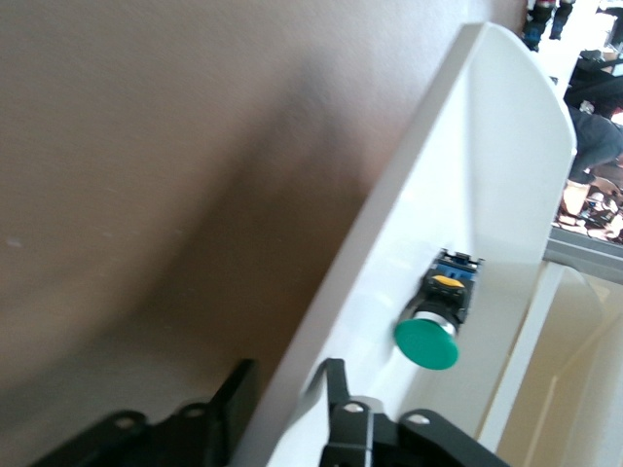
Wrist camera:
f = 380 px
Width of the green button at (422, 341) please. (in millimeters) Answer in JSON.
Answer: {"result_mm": 37}
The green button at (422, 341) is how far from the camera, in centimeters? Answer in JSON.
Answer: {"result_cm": 21.4}
